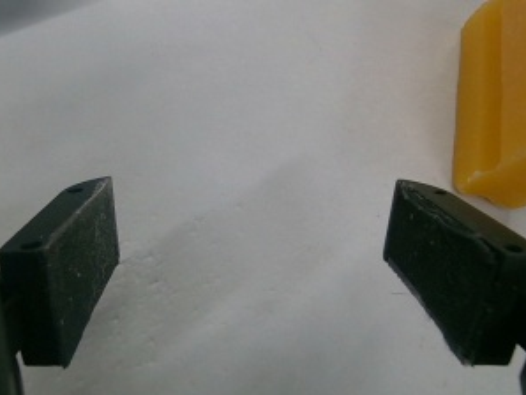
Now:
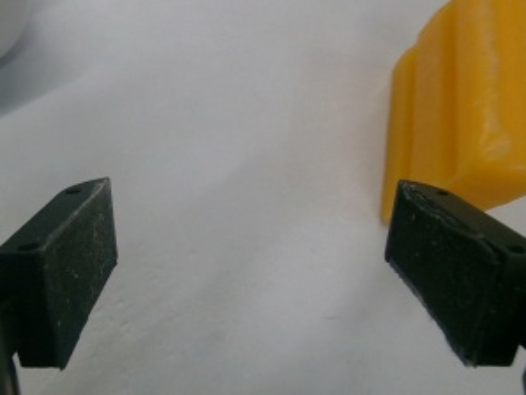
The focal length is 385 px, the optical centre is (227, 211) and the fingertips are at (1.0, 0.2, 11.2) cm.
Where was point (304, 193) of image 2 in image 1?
[366, 150]
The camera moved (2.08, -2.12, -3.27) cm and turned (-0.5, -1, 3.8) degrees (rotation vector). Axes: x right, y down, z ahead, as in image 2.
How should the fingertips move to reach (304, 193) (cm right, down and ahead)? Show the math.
Same point in image 1: (366, 150)
Lens distortion: small
Without the rotation = (366, 150) rotated by (0.5, 1, -3.8) degrees = (369, 137)
Shift in x = 369 - 304 = 65 px
Pixels from centre = 369 - 227 = 142 px
Depth = (focal length * move right - pixels from centre * move ahead) / shift = (385 * 2.08 - 142 * (-3.27)) / 65 = (800.8 - (-464.34)) / 65 = 1265.14 / 65 = 19.5 cm
Right of the camera = (x - centre x) * depth / focal length = (304 - 227) * 19.5 / 385 = 3.9 cm
Down from the camera = (y - centre y) * depth / focal length = (193 - 211) * 19.5 / 385 = -0.9 cm
From the fingertips = (right, down, depth) - fingertips = (3.9, -0.9, 19.5) - (1.0, 0.2, 11.2) = (2.9, -1.1, 8.3) cm
Between the fingers? no
